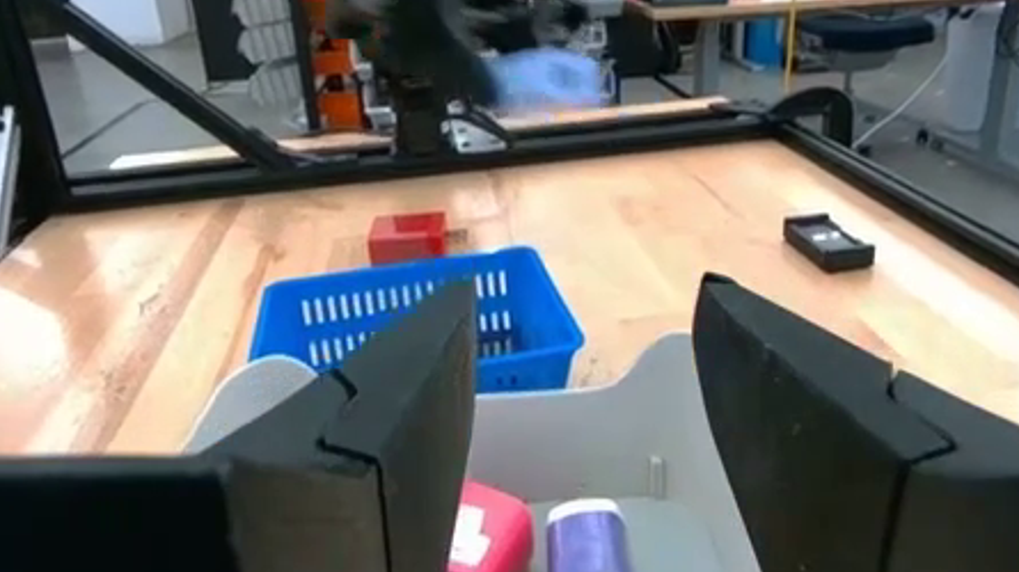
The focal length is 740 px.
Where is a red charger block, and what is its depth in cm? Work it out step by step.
Position in the image: (408, 236)
Opposite edges: (370, 241), (446, 235)
Size in the image = sqrt((446 - 370)**2 + (241 - 235)**2) = 76 px
Actual size ~ 5.4 cm
Distance = focal length * actual size / size in the image = 740 * 5.4 / 76 = 52.6 cm
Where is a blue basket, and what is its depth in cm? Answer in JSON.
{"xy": [321, 312], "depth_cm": 40.6}
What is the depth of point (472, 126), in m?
0.76
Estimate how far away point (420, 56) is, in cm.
43.9
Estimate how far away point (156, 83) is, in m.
0.65
